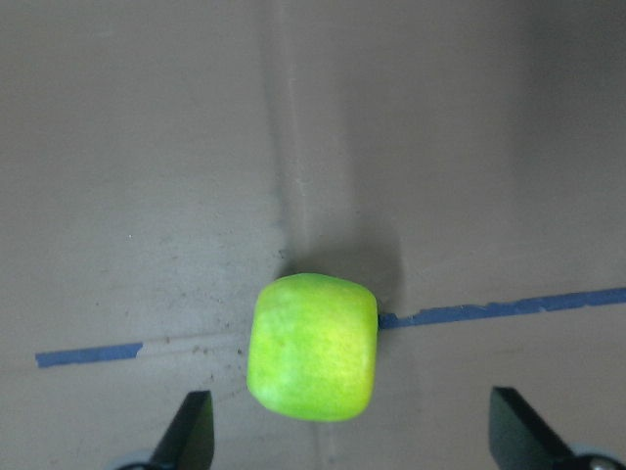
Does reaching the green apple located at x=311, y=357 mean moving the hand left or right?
left
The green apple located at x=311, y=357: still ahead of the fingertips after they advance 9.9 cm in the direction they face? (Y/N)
N
